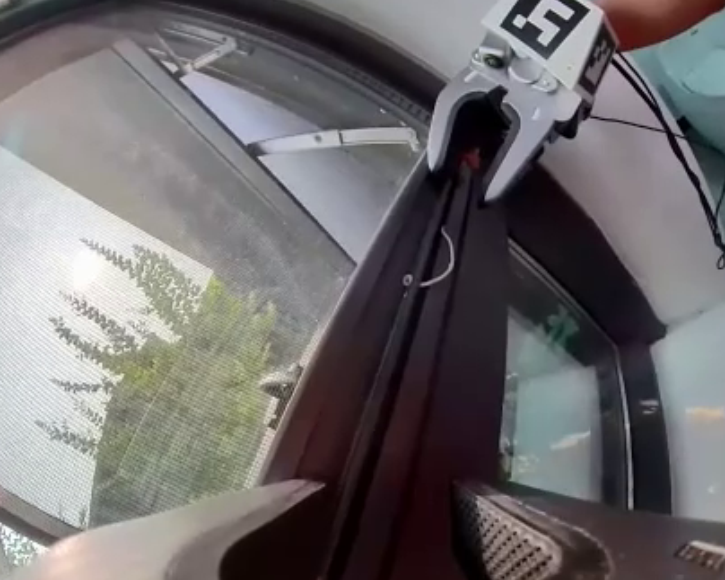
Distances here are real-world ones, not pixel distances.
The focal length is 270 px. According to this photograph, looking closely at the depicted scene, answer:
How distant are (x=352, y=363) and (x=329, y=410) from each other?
0.073 feet

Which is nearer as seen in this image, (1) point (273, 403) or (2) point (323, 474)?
(2) point (323, 474)

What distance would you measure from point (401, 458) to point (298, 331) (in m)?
0.463

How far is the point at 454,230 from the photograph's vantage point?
177mm

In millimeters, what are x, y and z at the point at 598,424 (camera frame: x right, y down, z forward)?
(564, 303, 451)

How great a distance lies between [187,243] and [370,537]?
50.2 centimetres

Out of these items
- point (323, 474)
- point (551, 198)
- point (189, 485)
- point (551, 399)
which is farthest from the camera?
point (551, 399)

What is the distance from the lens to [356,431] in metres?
0.100

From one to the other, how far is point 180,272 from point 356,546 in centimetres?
46.9

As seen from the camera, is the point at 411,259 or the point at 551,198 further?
the point at 551,198

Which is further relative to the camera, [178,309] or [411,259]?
[178,309]

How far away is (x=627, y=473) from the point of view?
33.3cm

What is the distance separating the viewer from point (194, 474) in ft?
1.060

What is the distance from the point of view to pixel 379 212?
0.561 metres

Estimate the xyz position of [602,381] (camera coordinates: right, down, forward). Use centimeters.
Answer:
(60.3, 20.9, 50.2)

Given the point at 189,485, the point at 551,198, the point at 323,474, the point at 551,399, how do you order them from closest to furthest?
the point at 323,474, the point at 189,485, the point at 551,198, the point at 551,399

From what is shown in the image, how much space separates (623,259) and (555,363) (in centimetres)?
29.8

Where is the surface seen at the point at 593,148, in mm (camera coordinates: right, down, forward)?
(356, -250, 337)

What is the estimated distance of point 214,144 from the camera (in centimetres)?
50.4

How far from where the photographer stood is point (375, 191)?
526 mm

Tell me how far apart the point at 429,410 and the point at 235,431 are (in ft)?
1.336

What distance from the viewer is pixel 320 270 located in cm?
62.5

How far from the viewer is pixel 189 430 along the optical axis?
345 mm
